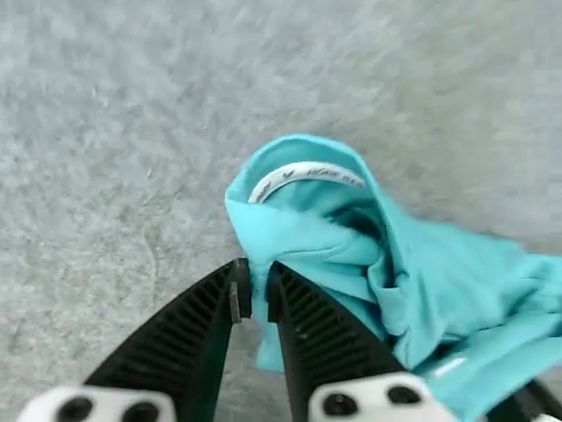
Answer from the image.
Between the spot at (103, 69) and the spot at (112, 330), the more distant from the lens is the spot at (112, 330).
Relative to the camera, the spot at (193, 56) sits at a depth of 16.9 centimeters.
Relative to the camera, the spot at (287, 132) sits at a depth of 18.5 centimeters.
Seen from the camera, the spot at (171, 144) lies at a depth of 17.6 centimeters.
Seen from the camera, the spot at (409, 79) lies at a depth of 19.1 centimeters.
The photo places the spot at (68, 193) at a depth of 17.2 centimeters.
